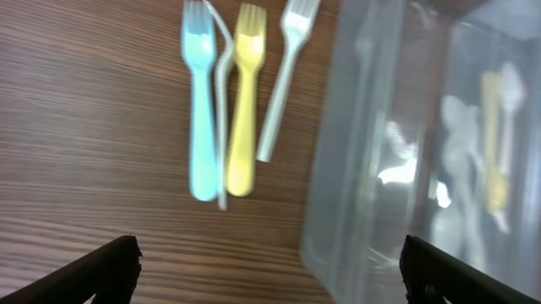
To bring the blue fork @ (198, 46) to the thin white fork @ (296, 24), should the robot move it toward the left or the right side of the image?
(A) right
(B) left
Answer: (A)
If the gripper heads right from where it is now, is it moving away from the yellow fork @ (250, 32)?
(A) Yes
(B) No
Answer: (A)
